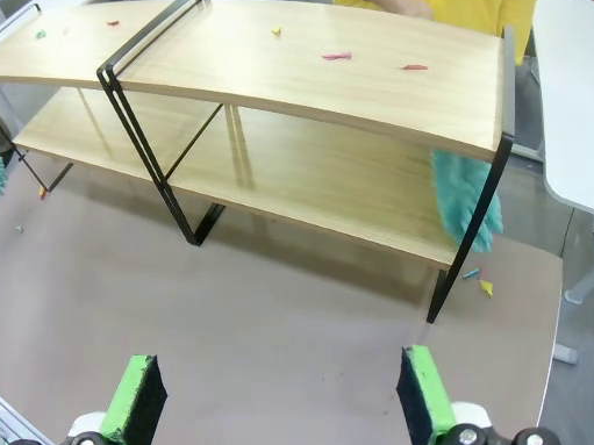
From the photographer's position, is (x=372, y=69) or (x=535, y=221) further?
(x=535, y=221)

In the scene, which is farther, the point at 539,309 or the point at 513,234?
the point at 513,234

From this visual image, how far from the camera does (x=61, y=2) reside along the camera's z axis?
52.23 inches

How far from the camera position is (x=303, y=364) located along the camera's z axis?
54.9 centimetres

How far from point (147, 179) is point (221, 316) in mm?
227

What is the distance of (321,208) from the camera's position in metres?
0.51

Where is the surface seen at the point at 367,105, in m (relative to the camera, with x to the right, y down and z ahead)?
(0.060, -0.099, 0.343)

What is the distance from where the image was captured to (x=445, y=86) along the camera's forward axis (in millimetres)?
352

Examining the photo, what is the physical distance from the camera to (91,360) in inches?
22.60

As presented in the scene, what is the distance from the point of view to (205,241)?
68.8cm

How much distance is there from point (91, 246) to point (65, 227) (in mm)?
93

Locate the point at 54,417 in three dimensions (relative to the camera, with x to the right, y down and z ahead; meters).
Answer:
(-0.368, 0.295, 0.519)

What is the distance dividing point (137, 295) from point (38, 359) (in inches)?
8.18

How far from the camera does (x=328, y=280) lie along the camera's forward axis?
2.045 feet

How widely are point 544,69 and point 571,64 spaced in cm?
10.8

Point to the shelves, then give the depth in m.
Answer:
[281,70], 0.384 m

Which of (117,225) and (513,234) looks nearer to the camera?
(117,225)

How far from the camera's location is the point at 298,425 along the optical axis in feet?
1.64
